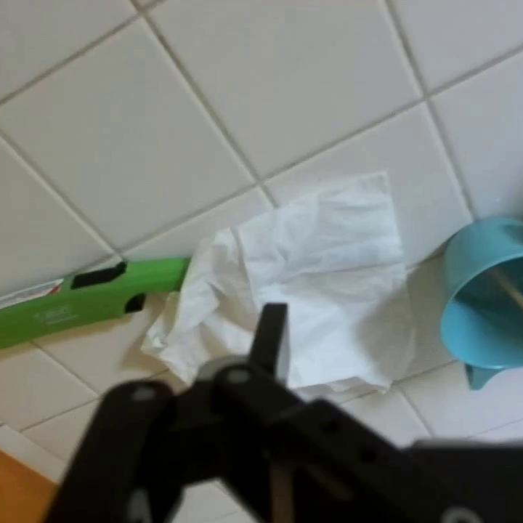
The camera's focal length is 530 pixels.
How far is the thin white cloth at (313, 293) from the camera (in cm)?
39.2
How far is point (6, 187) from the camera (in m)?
0.325
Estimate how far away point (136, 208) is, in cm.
33.7
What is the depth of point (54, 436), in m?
0.480
